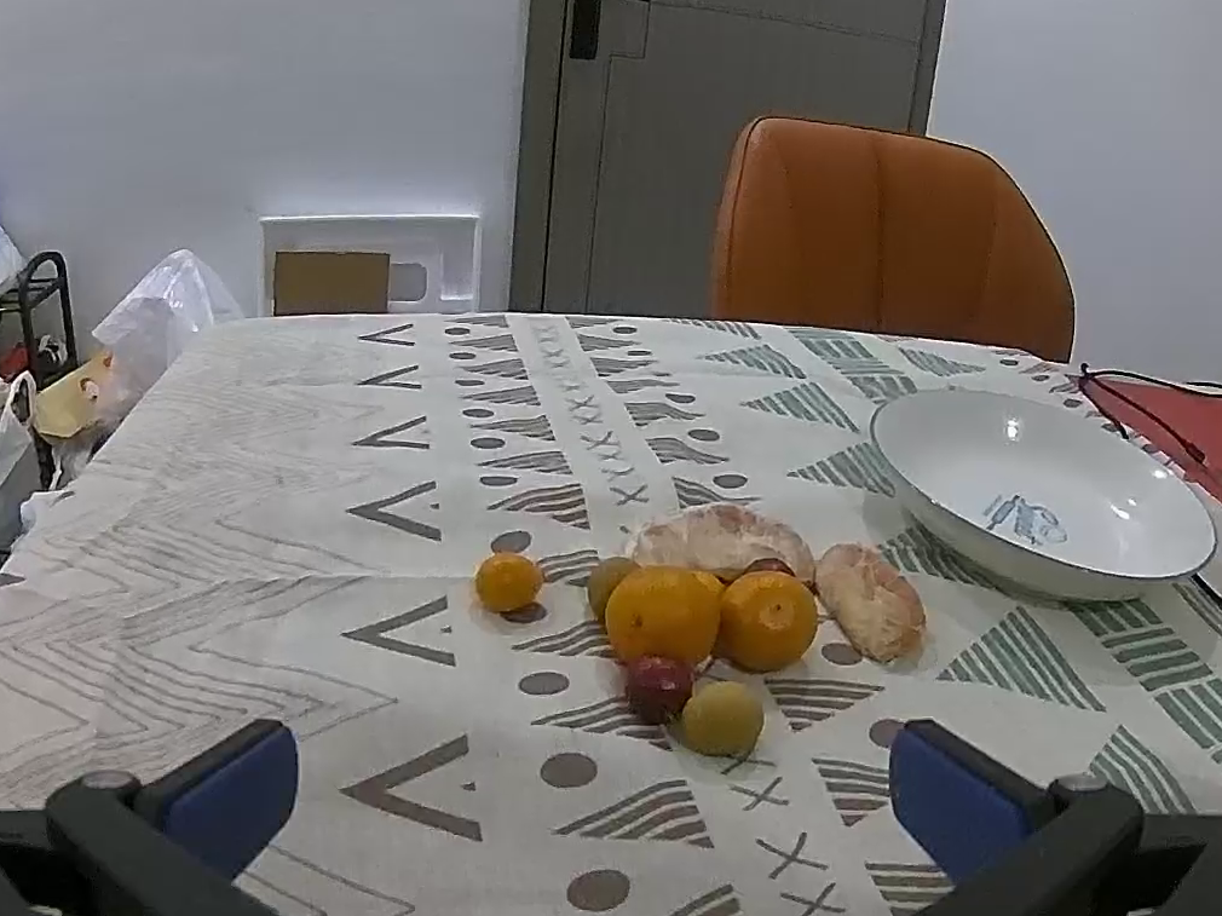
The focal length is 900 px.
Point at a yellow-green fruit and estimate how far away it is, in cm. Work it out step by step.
Location: (719, 718)
Edges: (682, 712), (762, 725)
Apparent span = √((762 − 682)² + (725 − 712)²) = 81 px
Physical span ≈ 2.8 cm
Depth = focal length × physical span ÷ apparent span = 900 × 2.8 ÷ 81 = 31.1 cm
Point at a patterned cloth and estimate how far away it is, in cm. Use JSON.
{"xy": [276, 542], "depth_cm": 38.7}
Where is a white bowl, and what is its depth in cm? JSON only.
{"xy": [1055, 505], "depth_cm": 48.3}
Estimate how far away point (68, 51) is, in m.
1.44
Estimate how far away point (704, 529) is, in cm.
40.5
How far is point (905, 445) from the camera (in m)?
0.48
